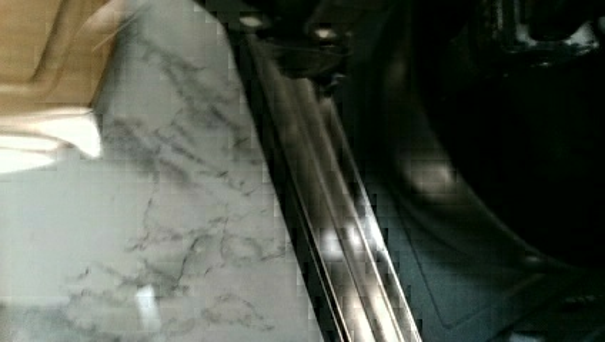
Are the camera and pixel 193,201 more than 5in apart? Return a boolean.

True

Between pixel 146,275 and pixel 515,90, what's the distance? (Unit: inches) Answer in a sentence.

Measured point to point, pixel 146,275 and pixel 515,90 are 8.9in apart.

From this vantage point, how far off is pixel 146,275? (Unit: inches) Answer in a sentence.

The picture puts pixel 146,275 at a depth of 7.6in.

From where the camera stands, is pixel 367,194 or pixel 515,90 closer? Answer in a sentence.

Of the two, pixel 367,194 and pixel 515,90, the one nearest the camera is pixel 367,194.

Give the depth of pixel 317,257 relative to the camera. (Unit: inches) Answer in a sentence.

Relative to the camera, pixel 317,257 sits at a depth of 7.8in.

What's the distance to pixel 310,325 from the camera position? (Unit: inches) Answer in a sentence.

Relative to the camera, pixel 310,325 sits at a depth of 8.6in.

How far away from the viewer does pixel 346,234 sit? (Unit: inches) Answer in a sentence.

Pixel 346,234 sits 7.8in from the camera.

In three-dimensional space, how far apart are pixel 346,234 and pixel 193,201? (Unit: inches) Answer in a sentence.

As the crow flies, pixel 346,234 to pixel 193,201 is 3.0in.

